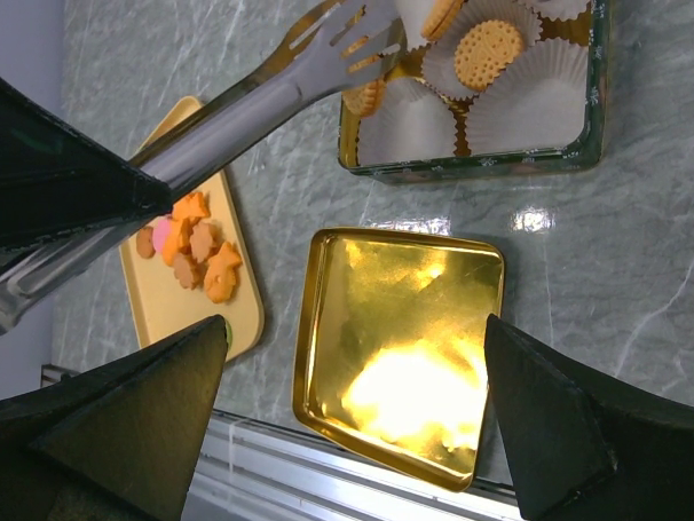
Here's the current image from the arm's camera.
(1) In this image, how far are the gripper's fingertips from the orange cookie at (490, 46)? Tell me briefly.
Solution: The gap is 24.7 cm.
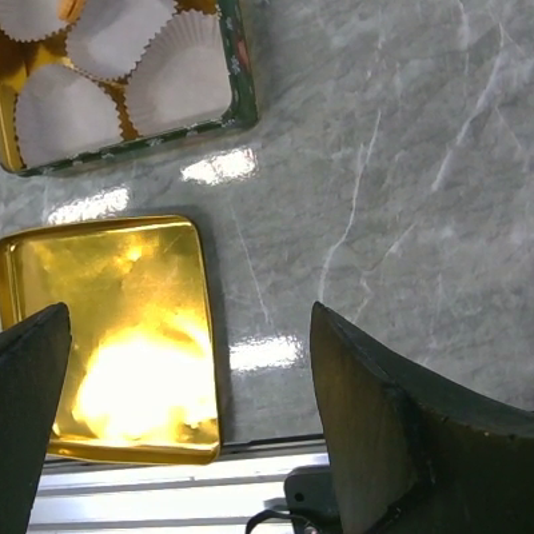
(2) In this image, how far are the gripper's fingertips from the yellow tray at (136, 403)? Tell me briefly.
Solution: The gap is 26.4 cm.
